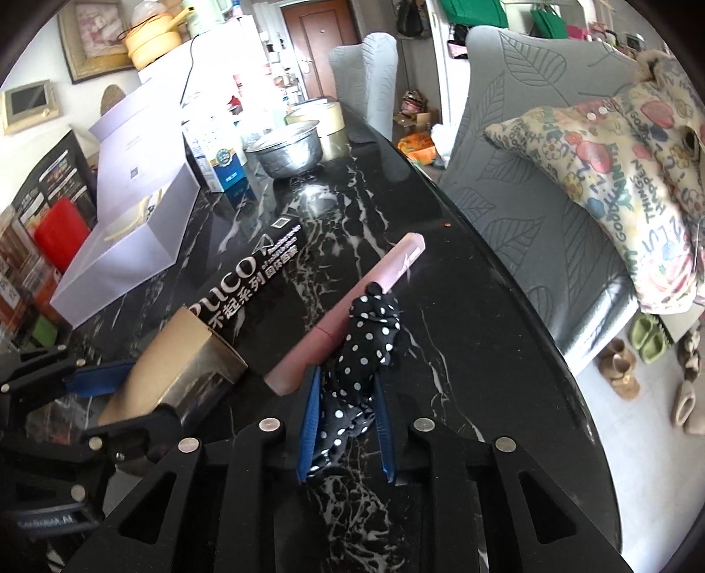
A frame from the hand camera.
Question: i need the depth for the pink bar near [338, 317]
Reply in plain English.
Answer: The pink bar near [338, 317] appears at a camera distance of 14.4 centimeters.

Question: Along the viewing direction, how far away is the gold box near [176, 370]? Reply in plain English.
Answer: Along the camera's viewing axis, the gold box near [176, 370] is 11.2 centimeters out.

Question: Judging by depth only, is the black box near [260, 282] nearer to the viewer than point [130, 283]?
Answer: yes

